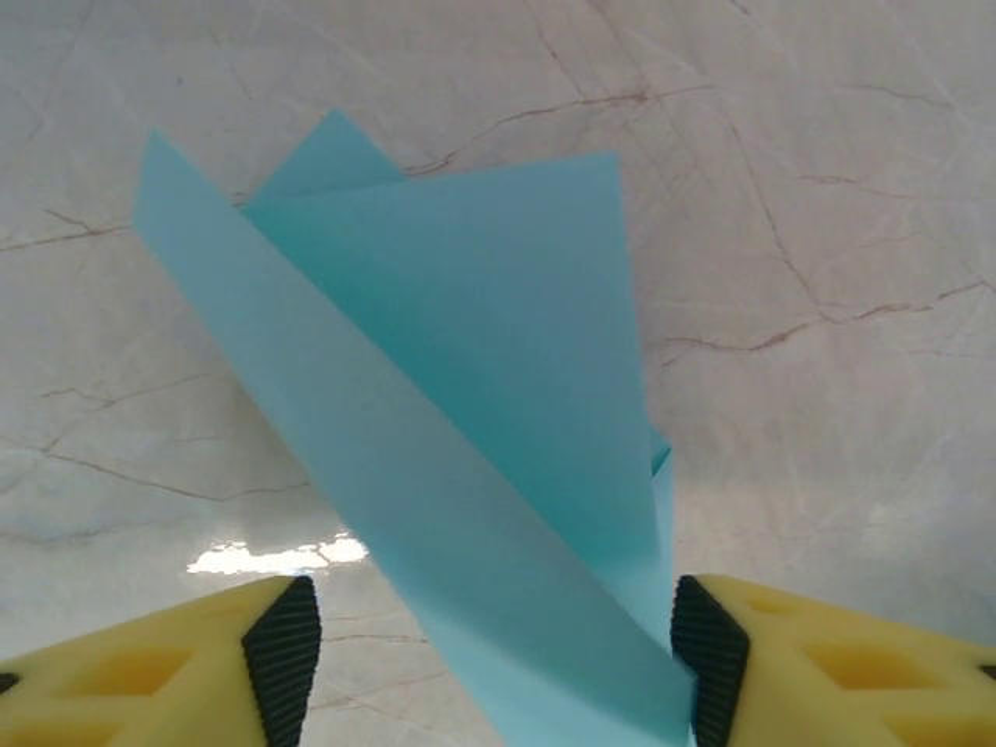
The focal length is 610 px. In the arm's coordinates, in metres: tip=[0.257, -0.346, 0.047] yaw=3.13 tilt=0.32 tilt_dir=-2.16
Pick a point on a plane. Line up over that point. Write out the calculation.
Plane: at (466, 405)
Going straight down, the gripper lands at: (494, 606)
Offset right in the image ≈ 0.000 m
Offset up in the image ≈ 0.026 m
Image right, in the arm's axes = (cos(yaw), sin(yaw)) = (cos(3.13), sin(3.13)) = (-1.000, 0.012)
Image up, in the arm's axes = (-sin(yaw), cos(yaw)) = (-0.012, -1.000)
Move = offset right × image right + offset up × image up = 0.000 × (-1.000, 0.012) + 0.026 × (-0.012, -1.000) = (0.000, -0.026) m
Goal = tip + move = (0.257, -0.346) + (0.000, -0.026) = (0.257, -0.372) m
Length of the move = √(0.000² + (-0.026)²) = 0.026 m
Lined up to begin with (within 0.02 m)? 0.026 ≥ 0.02, so no
